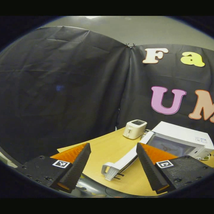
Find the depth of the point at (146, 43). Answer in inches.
31.2 inches
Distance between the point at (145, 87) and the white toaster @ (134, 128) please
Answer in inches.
18.6 inches
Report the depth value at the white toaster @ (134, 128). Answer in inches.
27.8 inches
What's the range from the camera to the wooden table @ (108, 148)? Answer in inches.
23.4 inches
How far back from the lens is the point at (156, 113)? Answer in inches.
30.4 inches
